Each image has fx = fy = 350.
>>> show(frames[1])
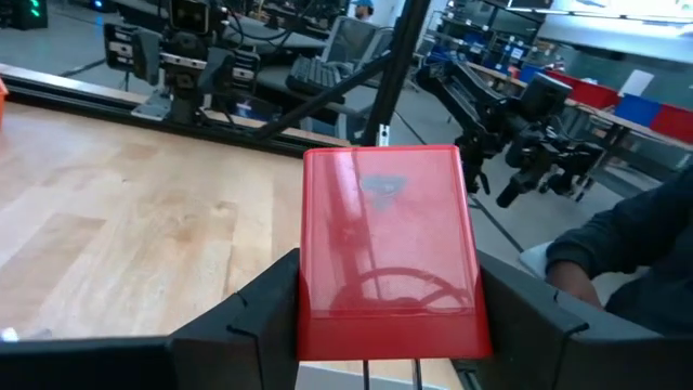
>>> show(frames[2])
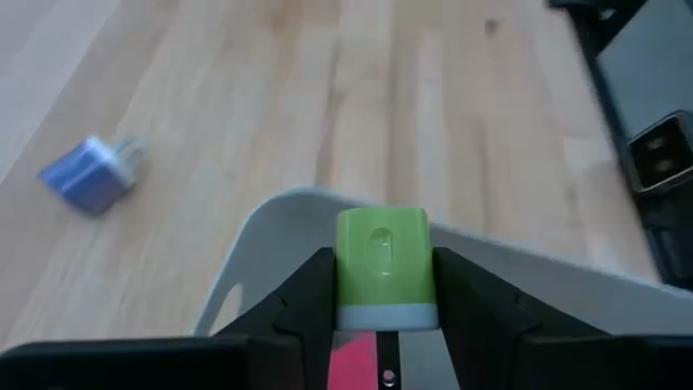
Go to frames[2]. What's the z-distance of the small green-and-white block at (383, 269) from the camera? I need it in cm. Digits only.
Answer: 9.0
